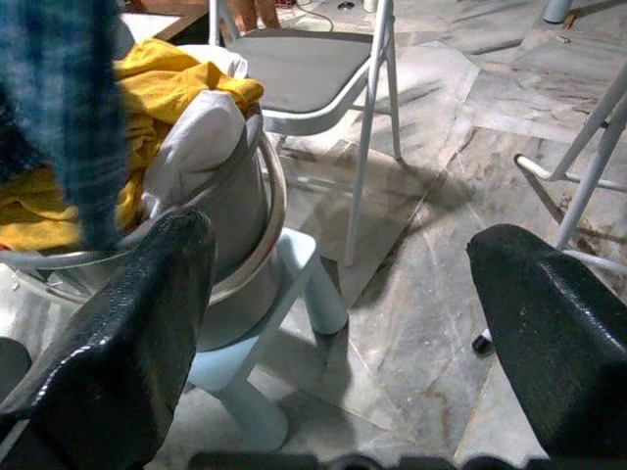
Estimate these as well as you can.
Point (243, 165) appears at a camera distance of 414 mm.
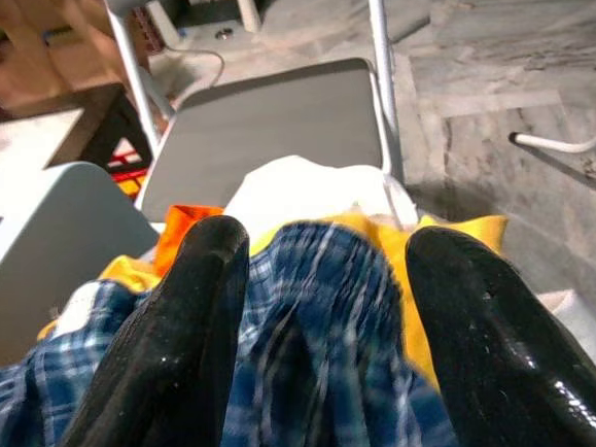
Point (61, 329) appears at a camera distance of 205 mm.
